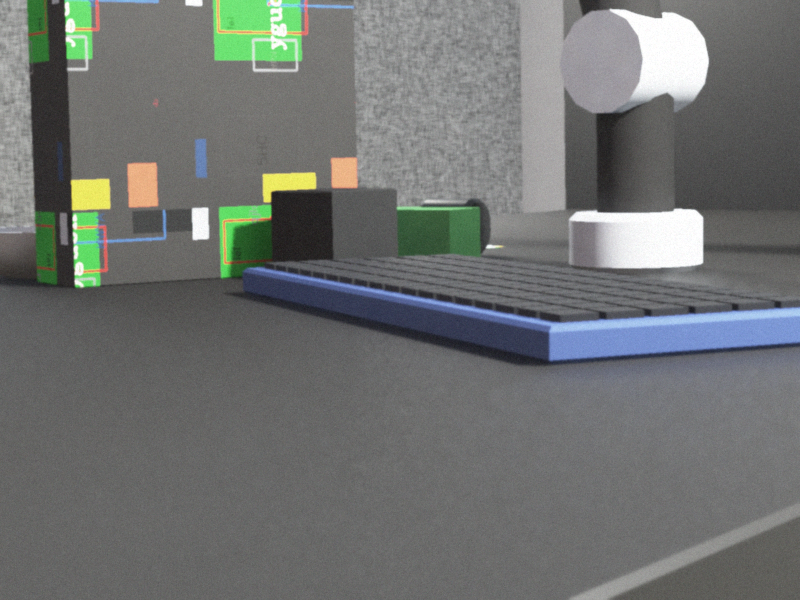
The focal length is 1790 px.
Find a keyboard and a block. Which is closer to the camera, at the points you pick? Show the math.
Keyboard: pixel (535, 307), depth ≈ 67.8 cm
Block: pixel (333, 224), depth ≈ 102.5 cm
Comparison: 67.8 < 102.5
Closer: keyboard
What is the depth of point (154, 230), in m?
1.052
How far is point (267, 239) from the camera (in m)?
1.094
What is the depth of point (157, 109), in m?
1.048
